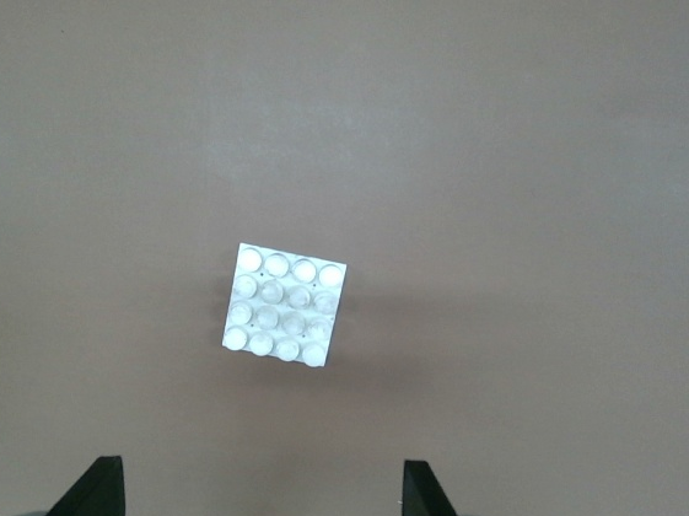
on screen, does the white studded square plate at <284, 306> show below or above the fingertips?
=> above
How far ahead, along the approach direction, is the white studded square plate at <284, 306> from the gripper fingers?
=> ~40.1 centimetres
